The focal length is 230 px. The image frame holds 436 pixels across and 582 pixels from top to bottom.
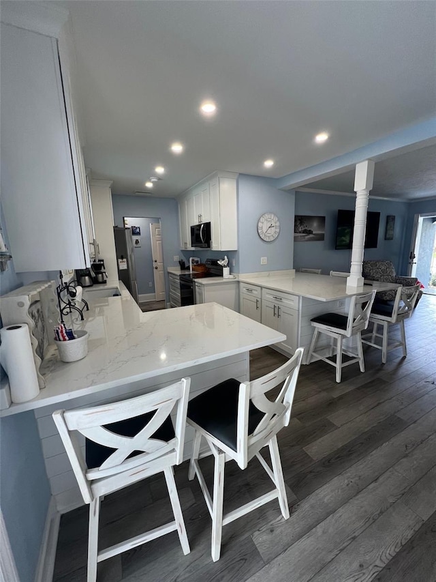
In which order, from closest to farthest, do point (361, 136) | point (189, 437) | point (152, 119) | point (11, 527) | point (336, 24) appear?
point (11, 527), point (336, 24), point (189, 437), point (152, 119), point (361, 136)

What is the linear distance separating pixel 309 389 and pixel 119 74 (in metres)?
2.98

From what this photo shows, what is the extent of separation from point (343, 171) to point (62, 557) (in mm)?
4322

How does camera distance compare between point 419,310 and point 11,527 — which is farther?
point 419,310

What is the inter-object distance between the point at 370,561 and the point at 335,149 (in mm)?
3444

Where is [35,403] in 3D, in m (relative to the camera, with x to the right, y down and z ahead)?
(-0.67, 0.42, 0.86)

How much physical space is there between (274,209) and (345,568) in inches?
156

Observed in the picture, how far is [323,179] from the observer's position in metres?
4.01

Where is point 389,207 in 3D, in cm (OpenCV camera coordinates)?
(458, -224, 623)

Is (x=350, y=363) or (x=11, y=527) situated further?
(x=350, y=363)

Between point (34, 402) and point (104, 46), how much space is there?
70.5 inches

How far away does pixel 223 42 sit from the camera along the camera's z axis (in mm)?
1267

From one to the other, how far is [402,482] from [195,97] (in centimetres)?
294

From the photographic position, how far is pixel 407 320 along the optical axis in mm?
4367

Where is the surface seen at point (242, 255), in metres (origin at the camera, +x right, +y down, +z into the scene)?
(0.41, -0.58, 3.83)

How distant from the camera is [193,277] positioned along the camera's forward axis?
433 centimetres

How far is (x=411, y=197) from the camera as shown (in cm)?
608

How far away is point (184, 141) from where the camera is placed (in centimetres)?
244

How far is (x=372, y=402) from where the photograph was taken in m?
2.16

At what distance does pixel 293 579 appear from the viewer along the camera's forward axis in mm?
1050

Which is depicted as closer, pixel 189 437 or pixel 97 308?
pixel 189 437

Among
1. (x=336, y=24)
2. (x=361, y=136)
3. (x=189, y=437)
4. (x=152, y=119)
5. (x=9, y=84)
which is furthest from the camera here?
(x=361, y=136)

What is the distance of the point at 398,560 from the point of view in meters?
1.11
